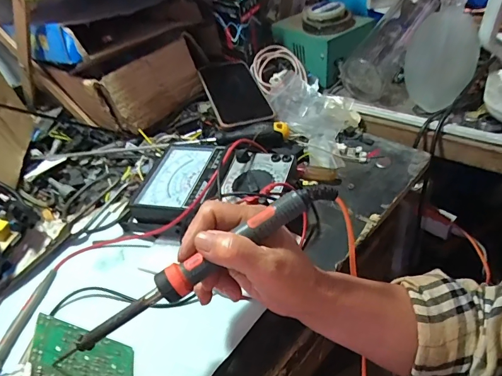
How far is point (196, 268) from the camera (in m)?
0.279
